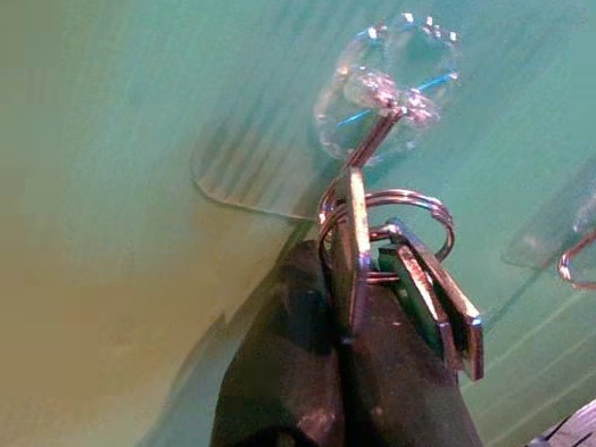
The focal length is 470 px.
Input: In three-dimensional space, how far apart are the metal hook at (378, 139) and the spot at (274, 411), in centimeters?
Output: That's roughly 5.7 centimeters.
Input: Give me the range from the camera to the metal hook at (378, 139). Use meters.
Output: Close to 0.093 meters.
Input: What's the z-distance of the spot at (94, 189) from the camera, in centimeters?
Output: 8.2 centimeters, roughly.
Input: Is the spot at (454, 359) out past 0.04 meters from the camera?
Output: Yep.
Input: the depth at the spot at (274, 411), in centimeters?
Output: Approximately 5.8 centimeters.
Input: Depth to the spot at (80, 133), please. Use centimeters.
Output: Approximately 7.5 centimeters.
